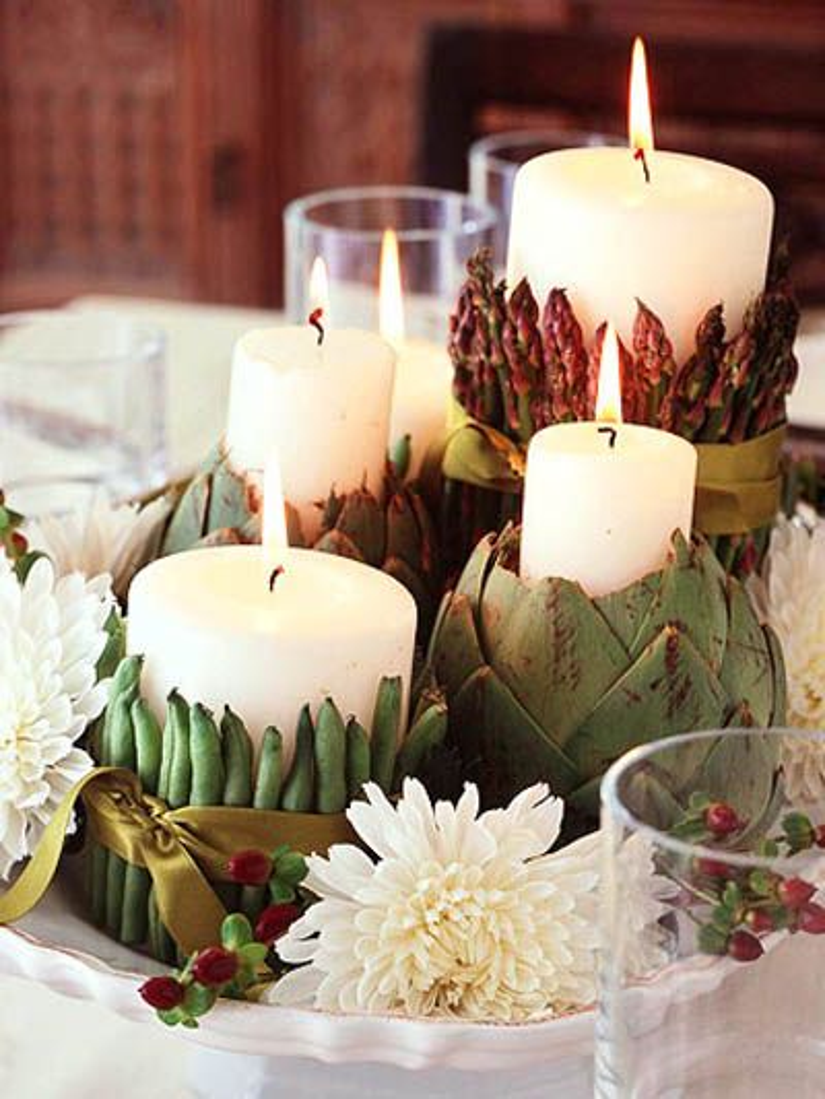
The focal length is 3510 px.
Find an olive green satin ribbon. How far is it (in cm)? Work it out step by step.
Position in the image: (718, 475)
Edges: (446, 450), (780, 491)
Apparent span = sqrt((780 - 446)^2 + (491 - 450)^2) = 337 px
Actual span: about 9.8 cm
Distance = focal length * actual span / apparent span = 3510 * 9.8 / 337 = 102.1 cm
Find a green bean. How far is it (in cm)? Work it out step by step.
Position in the image: (118, 759)
Edges: (114, 935), (124, 691)
Apparent span = sqrt((124 - 114)^2 + (935 - 691)^2) = 244 px
Actual span: about 6.6 cm
Distance = focal length * actual span / apparent span = 3510 * 6.6 / 244 = 94.9 cm
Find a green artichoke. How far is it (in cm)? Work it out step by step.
Position in the image: (595, 669)
Edges: (438, 681), (780, 652)
Apparent span = sqrt((780 - 438)^2 + (681 - 652)^2) = 343 px
Actual span: about 9.4 cm
Distance = focal length * actual span / apparent span = 3510 * 9.4 / 343 = 96.2 cm
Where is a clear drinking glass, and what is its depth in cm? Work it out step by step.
Position in the image: (359, 252)
Edges: (285, 260), (491, 244)
Apparent span = sqrt((491 - 285)^2 + (260 - 244)^2) = 207 px
Actual span: about 8.9 cm
Distance = focal length * actual span / apparent span = 3510 * 8.9 / 207 = 150.9 cm
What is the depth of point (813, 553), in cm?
104.5
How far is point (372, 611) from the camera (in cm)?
95.0
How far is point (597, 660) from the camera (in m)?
0.958
